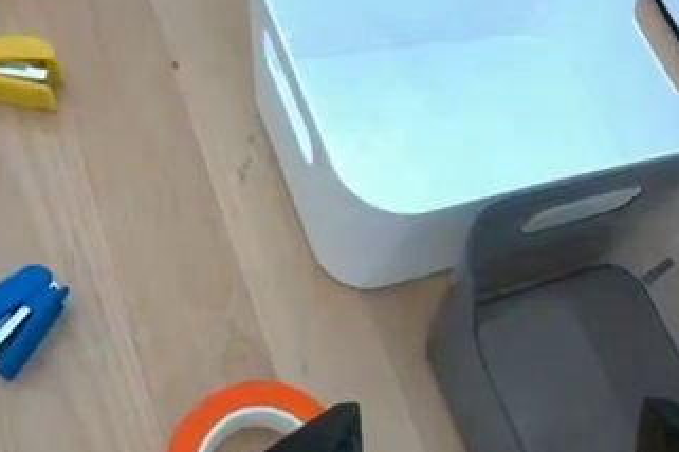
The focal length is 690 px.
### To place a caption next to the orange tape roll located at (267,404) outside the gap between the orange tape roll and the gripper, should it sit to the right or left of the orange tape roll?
left

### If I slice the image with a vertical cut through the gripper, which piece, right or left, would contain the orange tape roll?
left

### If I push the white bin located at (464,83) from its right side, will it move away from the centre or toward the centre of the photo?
toward the centre

